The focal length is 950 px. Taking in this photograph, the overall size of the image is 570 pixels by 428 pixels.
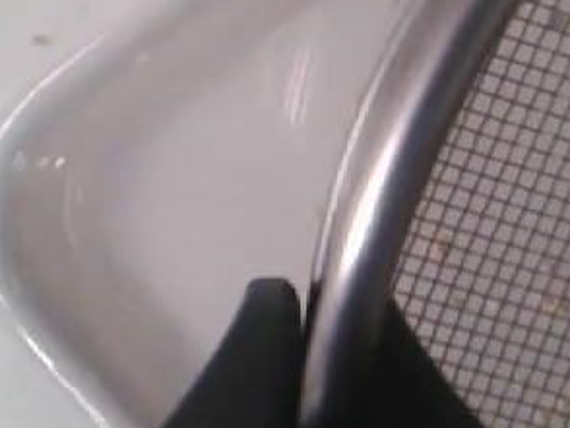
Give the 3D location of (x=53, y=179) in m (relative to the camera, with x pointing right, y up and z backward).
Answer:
(-0.040, 0.006, -0.167)

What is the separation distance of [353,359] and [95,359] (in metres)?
0.092

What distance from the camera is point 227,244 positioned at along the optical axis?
0.173 meters

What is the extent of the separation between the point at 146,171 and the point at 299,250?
31mm

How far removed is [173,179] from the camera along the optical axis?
168mm

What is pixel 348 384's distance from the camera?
3.68 inches

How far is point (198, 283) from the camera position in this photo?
0.573 ft

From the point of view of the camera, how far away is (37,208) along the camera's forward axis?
16.8 centimetres

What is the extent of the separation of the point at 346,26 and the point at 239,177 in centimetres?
3.3

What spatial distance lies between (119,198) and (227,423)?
8.8cm

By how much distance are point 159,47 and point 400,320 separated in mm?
76

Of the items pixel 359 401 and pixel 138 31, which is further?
pixel 138 31

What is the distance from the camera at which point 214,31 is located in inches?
6.32

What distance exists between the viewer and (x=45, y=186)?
6.57 inches

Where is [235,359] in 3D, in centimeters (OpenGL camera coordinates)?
(-0.5, -1.4, -9.7)

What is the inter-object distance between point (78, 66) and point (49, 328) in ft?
0.157

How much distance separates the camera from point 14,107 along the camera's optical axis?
16.2 centimetres

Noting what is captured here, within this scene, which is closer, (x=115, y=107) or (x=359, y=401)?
(x=359, y=401)

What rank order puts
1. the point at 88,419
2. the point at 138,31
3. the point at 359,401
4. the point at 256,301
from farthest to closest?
the point at 88,419 → the point at 138,31 → the point at 256,301 → the point at 359,401

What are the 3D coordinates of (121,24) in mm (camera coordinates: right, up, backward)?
(-28, 32, -158)

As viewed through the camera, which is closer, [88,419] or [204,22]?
[204,22]

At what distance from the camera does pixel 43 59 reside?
0.524ft

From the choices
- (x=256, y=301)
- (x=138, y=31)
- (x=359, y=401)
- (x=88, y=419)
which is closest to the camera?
(x=359, y=401)
